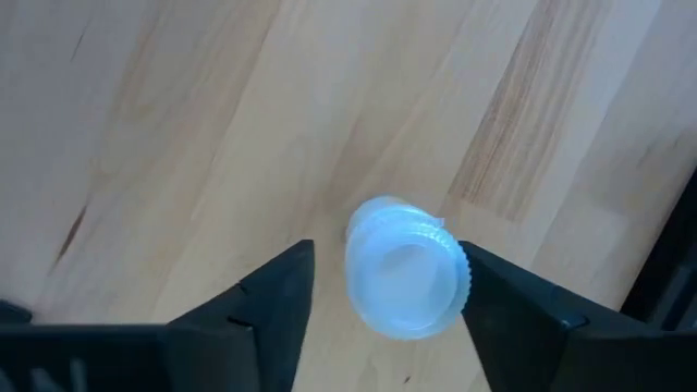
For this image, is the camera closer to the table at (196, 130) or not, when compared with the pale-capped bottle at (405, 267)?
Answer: No
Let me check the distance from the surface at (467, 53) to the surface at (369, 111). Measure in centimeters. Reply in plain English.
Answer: The distance from the surface at (467, 53) to the surface at (369, 111) is 4.6 centimetres.
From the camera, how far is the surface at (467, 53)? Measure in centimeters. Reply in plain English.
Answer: The depth of the surface at (467, 53) is 14.2 centimetres.
